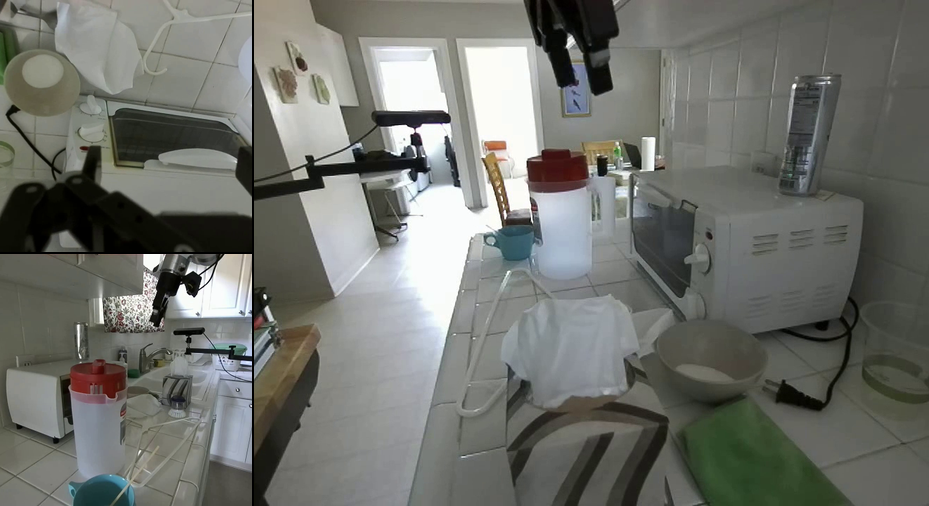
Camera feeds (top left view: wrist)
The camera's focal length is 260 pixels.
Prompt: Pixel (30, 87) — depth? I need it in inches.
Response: 18.5in

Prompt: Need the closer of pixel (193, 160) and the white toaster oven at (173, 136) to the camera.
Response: pixel (193, 160)

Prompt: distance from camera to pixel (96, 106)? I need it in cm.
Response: 45.3cm

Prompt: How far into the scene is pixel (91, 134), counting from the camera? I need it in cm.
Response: 39.5cm

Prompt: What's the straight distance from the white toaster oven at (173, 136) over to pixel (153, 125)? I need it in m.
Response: 0.042m

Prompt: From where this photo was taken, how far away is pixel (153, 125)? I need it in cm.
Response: 47.7cm

